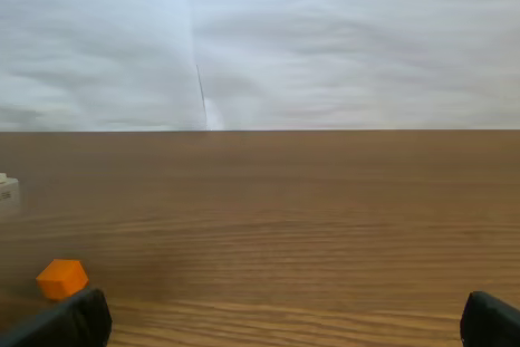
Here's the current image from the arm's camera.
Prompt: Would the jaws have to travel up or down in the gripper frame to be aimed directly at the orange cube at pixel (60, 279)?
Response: Down.

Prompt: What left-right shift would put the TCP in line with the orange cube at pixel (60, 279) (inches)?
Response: Left by 8 in.

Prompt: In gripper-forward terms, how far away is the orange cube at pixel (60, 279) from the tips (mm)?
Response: ~174 mm.

